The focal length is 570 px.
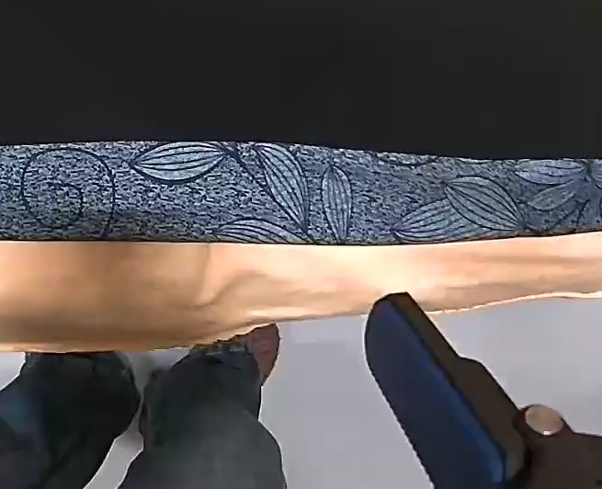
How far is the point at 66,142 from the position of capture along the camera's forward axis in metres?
0.275

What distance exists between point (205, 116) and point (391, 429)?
853mm

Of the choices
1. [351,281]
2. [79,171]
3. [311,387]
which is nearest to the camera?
[79,171]

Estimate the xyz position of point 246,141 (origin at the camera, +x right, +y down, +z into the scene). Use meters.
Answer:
(-0.029, -0.055, 0.298)

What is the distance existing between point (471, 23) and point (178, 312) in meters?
0.254

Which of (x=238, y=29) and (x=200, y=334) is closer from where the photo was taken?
(x=238, y=29)

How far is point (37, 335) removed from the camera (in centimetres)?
32.6

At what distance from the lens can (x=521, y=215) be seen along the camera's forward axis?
1.102 feet

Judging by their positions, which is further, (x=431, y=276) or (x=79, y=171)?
(x=431, y=276)

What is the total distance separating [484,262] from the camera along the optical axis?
363 millimetres

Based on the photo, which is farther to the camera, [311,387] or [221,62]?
[311,387]

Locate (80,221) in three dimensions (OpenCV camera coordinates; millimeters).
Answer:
(-119, -11, 289)

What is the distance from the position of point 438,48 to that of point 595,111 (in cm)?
12.7

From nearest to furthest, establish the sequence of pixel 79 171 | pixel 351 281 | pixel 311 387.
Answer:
1. pixel 79 171
2. pixel 351 281
3. pixel 311 387

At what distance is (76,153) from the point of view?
27.8cm

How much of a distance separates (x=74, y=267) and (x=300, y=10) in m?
0.197

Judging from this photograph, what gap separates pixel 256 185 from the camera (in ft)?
1.003

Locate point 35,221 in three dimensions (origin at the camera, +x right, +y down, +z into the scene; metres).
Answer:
(-0.143, -0.010, 0.282)

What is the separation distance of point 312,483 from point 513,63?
858 mm

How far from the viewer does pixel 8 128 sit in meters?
0.264

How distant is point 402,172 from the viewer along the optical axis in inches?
12.46

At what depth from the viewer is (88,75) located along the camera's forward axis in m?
0.272
